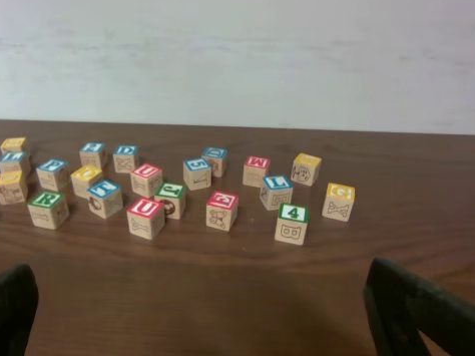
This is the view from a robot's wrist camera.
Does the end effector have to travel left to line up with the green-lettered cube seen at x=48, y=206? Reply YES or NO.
YES.
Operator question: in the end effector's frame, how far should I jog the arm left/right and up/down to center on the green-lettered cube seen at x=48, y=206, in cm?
Left 16.3 cm; down 10.9 cm.
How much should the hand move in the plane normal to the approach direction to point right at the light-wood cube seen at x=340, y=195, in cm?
Right 16.5 cm; down 10.5 cm.
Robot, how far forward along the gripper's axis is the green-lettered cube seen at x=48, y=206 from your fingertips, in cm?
Roughly 23.7 cm.
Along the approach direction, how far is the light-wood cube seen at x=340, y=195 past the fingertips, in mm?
Roughly 258 mm.
